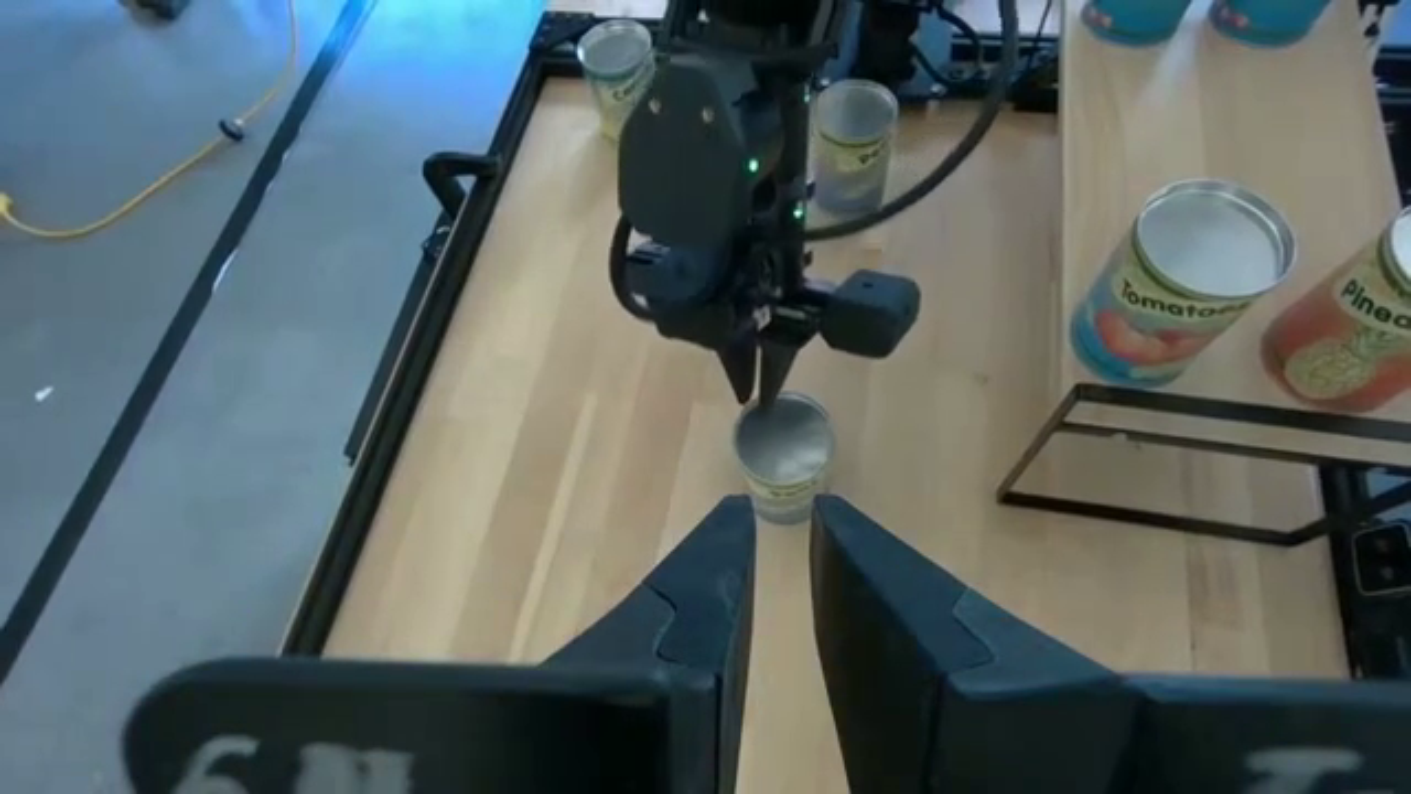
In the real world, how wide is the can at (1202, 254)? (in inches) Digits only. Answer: 2.5
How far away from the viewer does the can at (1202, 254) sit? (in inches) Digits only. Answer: 13.2
